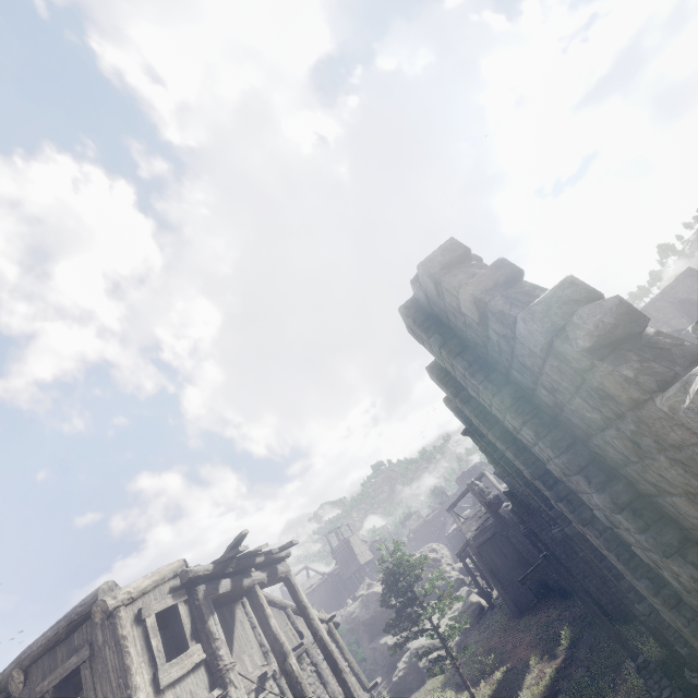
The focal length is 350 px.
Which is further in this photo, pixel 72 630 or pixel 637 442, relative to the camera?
pixel 72 630

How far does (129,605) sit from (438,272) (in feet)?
30.3

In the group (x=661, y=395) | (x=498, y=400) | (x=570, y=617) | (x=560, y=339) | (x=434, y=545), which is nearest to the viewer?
(x=661, y=395)

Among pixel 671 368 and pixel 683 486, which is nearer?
pixel 671 368

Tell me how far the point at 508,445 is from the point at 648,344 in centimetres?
712

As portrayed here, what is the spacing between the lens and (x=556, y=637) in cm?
1834

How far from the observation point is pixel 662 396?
2861 millimetres

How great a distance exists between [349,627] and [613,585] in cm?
2959

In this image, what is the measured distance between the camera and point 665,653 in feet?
39.9

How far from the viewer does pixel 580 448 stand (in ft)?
17.8

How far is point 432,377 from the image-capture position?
460 inches

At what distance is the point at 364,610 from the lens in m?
33.9

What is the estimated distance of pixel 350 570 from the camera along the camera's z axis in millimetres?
46125

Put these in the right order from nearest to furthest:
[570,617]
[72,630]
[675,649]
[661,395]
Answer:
[661,395] < [72,630] < [675,649] < [570,617]

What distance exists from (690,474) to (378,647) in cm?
3702

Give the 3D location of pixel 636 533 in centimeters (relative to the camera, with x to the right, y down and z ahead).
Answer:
(410, 264, 498)

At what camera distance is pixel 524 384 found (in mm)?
5617

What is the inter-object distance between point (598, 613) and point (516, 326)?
1383cm

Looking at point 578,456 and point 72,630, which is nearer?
point 578,456

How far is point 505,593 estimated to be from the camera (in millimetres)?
25188

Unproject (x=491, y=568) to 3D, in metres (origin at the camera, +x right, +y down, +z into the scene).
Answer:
(10.73, 16.57, 26.31)

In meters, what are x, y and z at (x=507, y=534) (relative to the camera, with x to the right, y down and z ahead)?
(11.10, 13.01, 24.42)

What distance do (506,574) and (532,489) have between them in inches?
689
